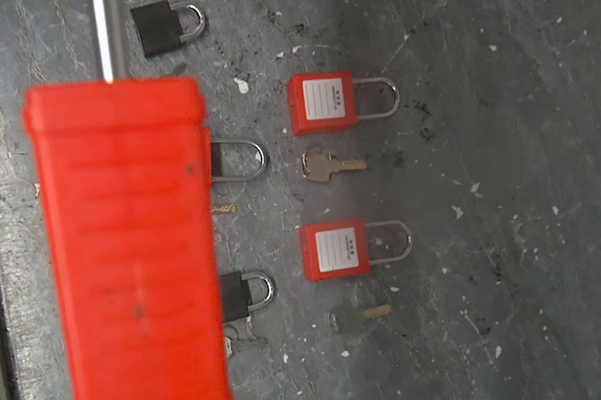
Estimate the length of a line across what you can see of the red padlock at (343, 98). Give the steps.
Physical span ≈ 4.0 cm
Opposite edges: (341, 71), (347, 128)
Apparent span = sqrt((347 - 341)^2 + (128 - 71)^2) = 57 px
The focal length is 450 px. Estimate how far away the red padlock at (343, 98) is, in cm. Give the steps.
Depth = focal length * physical span / apparent span = 450 * 4.0 / 57 = 31.6 cm
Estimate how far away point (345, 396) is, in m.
0.349
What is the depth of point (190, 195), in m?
0.057
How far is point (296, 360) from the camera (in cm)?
34.4
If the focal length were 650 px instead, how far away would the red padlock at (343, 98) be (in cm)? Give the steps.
Depth = focal length * physical span / apparent span = 650 * 4.0 / 57 = 45.6 cm
